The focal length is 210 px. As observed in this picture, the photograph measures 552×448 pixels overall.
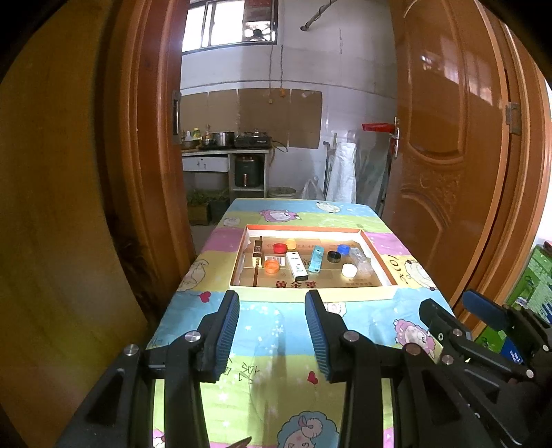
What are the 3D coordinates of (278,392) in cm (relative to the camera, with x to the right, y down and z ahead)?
(0.6, 18.0, 20.4)

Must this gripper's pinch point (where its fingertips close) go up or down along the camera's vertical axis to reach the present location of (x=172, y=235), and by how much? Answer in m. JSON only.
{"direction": "up", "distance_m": 0.044}

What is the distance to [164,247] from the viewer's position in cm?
33.2

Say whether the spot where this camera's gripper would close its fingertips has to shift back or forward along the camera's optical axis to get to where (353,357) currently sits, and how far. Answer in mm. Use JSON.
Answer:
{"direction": "back", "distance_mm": 64}

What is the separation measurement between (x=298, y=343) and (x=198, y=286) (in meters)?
0.20

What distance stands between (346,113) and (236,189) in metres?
1.42

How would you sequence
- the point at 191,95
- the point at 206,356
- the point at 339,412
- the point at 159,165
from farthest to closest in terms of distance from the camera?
the point at 191,95 → the point at 159,165 → the point at 339,412 → the point at 206,356

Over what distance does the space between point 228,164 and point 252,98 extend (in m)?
0.86

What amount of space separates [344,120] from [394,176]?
122.3cm

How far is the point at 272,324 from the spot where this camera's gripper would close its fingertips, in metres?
0.19

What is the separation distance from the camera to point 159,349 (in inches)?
2.81

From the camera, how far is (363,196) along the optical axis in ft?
5.53

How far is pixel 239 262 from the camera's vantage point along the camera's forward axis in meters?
0.41

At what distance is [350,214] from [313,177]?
5.323 feet

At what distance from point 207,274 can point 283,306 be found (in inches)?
6.21

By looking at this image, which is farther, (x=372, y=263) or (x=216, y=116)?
(x=216, y=116)

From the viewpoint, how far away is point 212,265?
416 mm

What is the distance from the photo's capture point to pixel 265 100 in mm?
1852

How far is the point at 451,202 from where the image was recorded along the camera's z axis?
0.56 metres

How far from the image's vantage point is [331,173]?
62.80 inches

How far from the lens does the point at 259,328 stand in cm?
29.1

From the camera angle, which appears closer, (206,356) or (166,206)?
(206,356)

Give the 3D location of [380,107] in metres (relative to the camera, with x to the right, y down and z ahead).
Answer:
(1.172, -1.479, 1.776)

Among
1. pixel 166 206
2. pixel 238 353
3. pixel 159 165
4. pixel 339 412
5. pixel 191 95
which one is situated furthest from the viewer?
pixel 191 95

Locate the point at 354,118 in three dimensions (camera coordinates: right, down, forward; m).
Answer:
(0.871, -1.314, 1.881)

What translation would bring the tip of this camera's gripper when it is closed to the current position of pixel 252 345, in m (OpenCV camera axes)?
(-0.028, 0.108, 0.134)

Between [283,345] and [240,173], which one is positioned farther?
[240,173]
